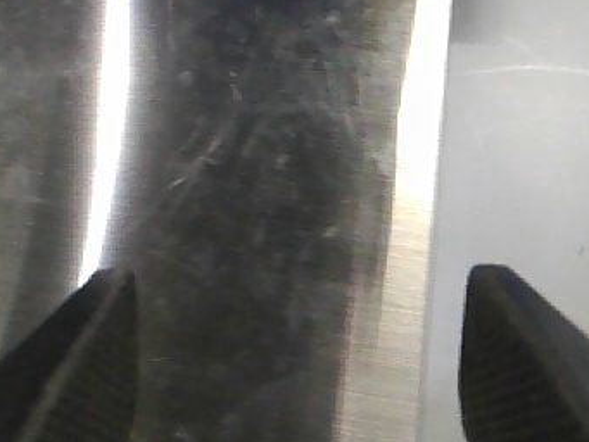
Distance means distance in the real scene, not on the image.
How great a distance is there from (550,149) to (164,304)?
836mm

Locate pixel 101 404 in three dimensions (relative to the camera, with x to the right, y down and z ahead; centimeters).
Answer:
(-2.3, 2.2, 10.6)

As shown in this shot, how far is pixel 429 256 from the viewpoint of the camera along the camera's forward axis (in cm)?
28.6

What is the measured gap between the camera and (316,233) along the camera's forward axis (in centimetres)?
28.7

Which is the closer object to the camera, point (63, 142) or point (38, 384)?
point (38, 384)

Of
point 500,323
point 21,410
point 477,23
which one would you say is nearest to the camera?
point 21,410

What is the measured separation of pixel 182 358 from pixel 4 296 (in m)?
0.06

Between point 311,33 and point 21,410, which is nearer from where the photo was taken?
point 21,410

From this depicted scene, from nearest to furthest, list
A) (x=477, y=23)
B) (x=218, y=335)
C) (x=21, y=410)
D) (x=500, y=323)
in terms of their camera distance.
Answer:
(x=21, y=410) → (x=500, y=323) → (x=218, y=335) → (x=477, y=23)

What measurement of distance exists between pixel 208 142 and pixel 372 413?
0.339 feet

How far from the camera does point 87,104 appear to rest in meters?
0.30

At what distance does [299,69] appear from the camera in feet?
0.98

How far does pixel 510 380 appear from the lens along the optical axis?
4.02 inches

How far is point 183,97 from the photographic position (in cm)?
29.8

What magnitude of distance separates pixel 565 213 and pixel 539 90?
0.498 feet

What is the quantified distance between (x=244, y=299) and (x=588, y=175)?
829 mm

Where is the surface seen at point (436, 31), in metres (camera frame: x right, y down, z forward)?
(0.050, -0.066, 0.296)

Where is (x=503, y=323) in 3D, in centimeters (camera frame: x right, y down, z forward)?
(2.4, 1.2, 10.3)

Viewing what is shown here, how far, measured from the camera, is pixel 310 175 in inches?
11.43

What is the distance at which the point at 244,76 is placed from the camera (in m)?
0.30

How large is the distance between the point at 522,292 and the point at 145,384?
0.634ft

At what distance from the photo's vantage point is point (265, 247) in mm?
288

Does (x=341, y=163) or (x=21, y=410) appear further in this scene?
(x=341, y=163)
